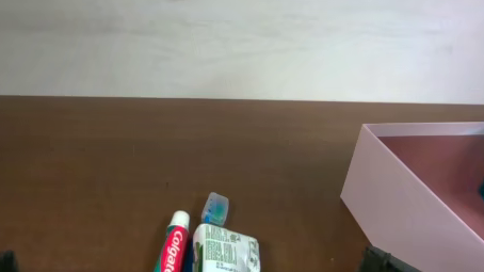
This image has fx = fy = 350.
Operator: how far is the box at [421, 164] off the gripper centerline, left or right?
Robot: 24.6 centimetres right
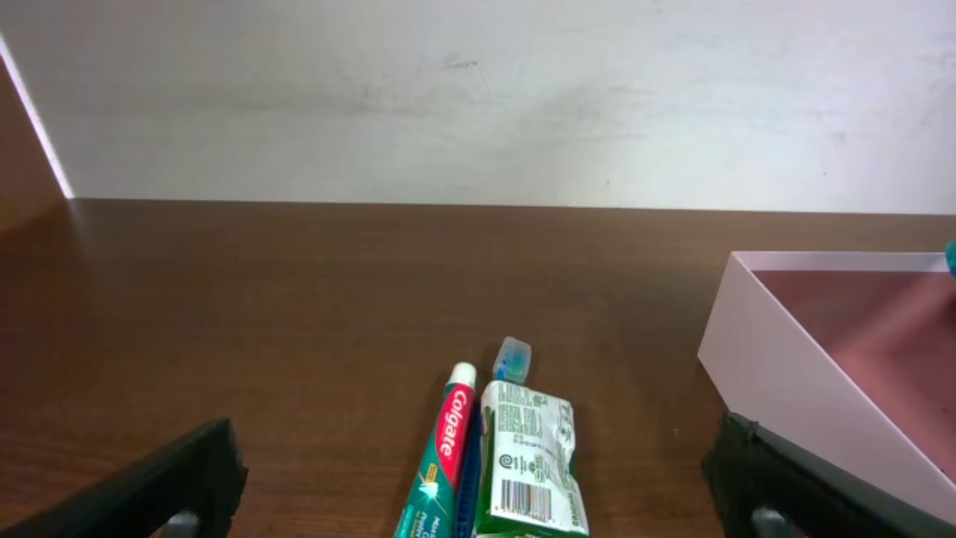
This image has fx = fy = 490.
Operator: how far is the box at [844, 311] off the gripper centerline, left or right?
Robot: 27.1 centimetres right
